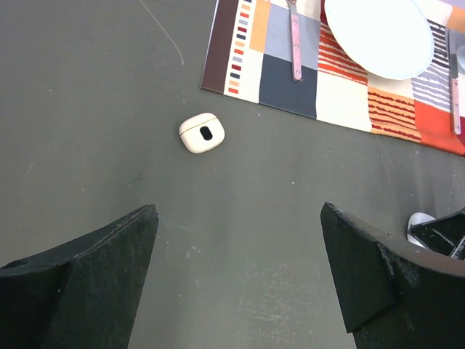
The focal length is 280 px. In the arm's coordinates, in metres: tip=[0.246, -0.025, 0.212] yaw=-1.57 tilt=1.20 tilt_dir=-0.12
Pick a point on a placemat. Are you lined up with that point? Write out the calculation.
Placemat: at (248, 63)
Where the gripper would land, going straight down: (193, 242)
Gap right in the picture ≈ 0.067 m
Gap up in the picture ≈ 0.257 m
Picture right, in the arm's axes = (cos(yaw), sin(yaw)) = (cos(-1.57), sin(-1.57)) = (0.001, -1.000)
Picture up, in the arm's axes = (-sin(yaw), cos(yaw)) = (1.000, 0.001)
Move = gap right × picture right + gap up × picture up = 0.067 × (0.001, -1.000) + 0.257 × (1.000, 0.001) = (0.257, -0.067) m
New position = tip + move = (0.246, -0.025) + (0.257, -0.067) = (0.503, -0.092) m
Length of the move = √(0.257² + (-0.067)²) = 0.266 m
Lined up (within 0.02 m)? 0.266 ≥ 0.02, so no
